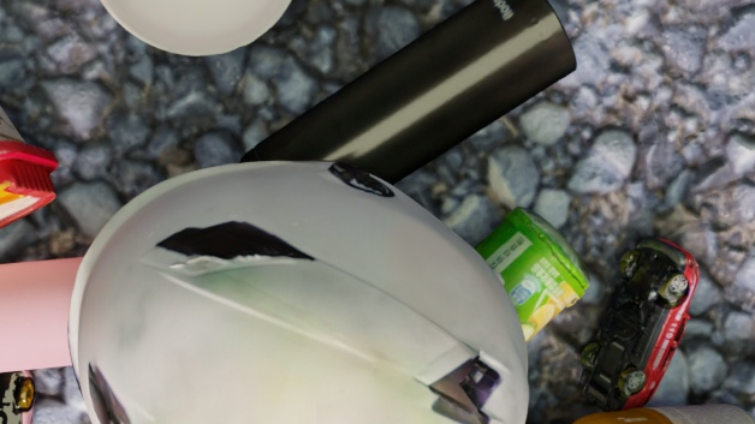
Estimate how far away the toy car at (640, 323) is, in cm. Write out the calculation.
Edge pixels: (674, 244), (604, 410)
Real size ≈ 12.0 cm
Apparent size = √((674 - 604)² + (410 - 244)²) = 180 px
Focal length ≈ 1100 px
Distance = focal length × real size / apparent size = 1100 × 12.0 / 180 = 73.3 cm
